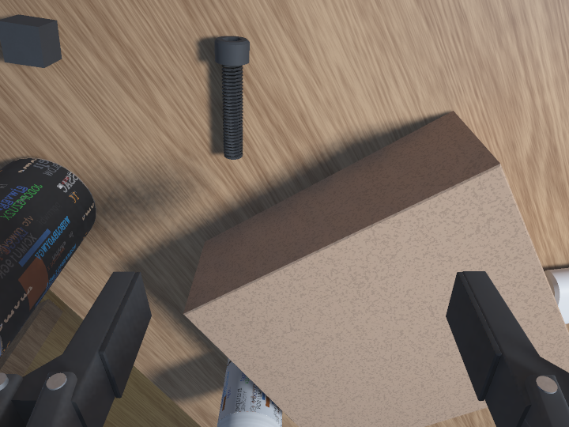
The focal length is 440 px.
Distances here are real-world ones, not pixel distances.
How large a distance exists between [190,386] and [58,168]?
23.5cm

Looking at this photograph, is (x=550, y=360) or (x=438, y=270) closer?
(x=438, y=270)

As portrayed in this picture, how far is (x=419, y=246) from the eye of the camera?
8.78 inches

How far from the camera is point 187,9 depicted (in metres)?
0.233

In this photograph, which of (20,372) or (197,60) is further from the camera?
(20,372)

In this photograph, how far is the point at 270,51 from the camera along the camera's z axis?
24.3 cm

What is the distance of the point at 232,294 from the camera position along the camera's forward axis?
24.4cm

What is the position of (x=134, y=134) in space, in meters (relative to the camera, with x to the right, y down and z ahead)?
(-0.093, -0.049, 0.272)

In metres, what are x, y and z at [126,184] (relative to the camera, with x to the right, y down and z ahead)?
(-0.106, -0.019, 0.291)

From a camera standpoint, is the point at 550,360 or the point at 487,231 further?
the point at 550,360

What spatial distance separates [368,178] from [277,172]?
0.062 meters

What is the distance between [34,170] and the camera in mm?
266

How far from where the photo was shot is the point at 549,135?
26.6 centimetres

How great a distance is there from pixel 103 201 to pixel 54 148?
0.149 ft

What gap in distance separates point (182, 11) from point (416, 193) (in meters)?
0.156

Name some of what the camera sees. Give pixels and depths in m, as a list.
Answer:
- block (30, 40): 0.224 m
- box (374, 284): 0.237 m
- bottle (246, 402): 0.317 m
- bolt (232, 90): 0.241 m

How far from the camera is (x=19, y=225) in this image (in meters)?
0.230

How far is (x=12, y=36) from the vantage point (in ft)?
0.731
